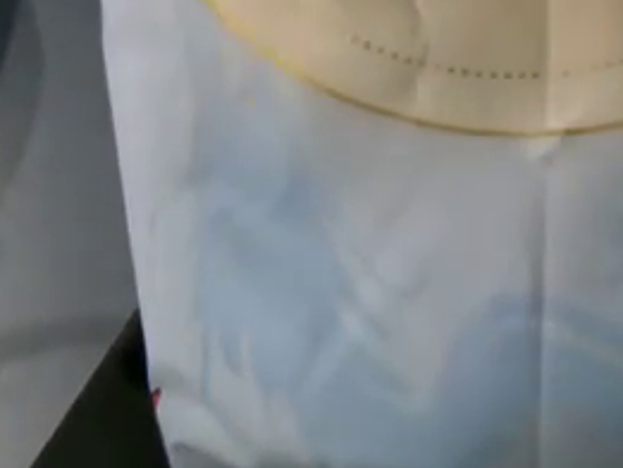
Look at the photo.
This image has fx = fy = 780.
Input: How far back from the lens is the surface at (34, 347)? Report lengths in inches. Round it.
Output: ~7 inches
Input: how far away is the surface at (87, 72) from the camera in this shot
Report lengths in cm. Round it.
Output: ~17 centimetres
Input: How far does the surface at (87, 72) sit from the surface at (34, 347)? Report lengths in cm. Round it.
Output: ~6 centimetres
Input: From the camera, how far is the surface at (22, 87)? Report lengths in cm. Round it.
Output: ~17 centimetres
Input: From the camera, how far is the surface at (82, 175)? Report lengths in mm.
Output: ~170 millimetres
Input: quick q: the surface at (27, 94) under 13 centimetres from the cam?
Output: No
